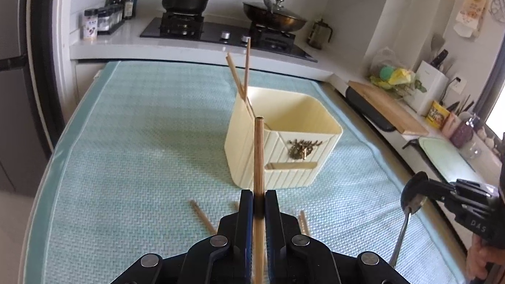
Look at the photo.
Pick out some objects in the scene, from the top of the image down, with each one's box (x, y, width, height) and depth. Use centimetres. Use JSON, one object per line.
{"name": "seasoning bottle", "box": [97, 7, 13, 25], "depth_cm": 60.9}
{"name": "seasoning bottle", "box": [83, 8, 15, 33], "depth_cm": 53.8}
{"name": "gas stove", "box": [140, 12, 177, 50], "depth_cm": 80.6}
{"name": "metal kettle", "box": [307, 18, 26, 32], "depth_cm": 122.9}
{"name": "wooden cutting board", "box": [349, 81, 80, 54], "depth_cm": 63.2}
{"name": "yellow container", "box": [225, 87, 117, 102], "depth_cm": 30.8}
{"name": "yellow container", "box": [426, 100, 24, 29], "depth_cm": 81.1}

